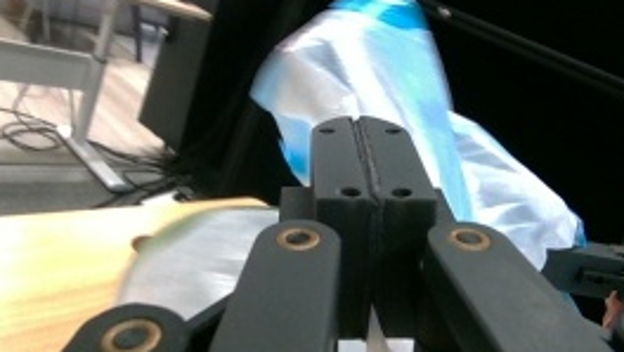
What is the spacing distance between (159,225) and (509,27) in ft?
3.349

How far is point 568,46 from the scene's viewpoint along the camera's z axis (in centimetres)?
117.0

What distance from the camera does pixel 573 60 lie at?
1130 mm

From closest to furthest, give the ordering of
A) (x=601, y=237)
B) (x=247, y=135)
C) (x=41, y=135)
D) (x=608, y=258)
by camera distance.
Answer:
(x=608, y=258), (x=601, y=237), (x=247, y=135), (x=41, y=135)

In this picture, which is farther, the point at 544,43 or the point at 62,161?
the point at 62,161

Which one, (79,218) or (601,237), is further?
(601,237)

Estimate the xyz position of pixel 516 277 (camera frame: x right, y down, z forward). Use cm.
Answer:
(2.7, 1.4, 6.8)

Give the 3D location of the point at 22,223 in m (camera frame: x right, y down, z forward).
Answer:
(-0.296, 0.048, 0.529)

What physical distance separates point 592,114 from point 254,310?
1235mm

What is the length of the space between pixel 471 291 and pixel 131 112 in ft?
9.323

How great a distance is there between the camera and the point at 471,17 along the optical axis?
4.191 ft

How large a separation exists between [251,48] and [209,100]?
0.251m

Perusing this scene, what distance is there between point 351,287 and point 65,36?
3.236 meters

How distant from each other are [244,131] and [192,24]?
0.464 metres

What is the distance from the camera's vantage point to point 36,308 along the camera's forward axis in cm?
43.3

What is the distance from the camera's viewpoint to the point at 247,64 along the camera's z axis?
5.983 ft

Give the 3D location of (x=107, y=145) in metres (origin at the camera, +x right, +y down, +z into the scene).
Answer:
(-0.885, -0.133, 2.241)

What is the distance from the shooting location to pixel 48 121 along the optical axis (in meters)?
2.195

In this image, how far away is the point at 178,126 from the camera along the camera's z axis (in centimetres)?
198.1

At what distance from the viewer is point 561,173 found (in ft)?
3.793

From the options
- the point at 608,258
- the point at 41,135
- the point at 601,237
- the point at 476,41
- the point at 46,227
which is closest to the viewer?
the point at 608,258

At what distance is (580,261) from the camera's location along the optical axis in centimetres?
25.6

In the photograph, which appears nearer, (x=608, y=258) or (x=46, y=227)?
(x=608, y=258)
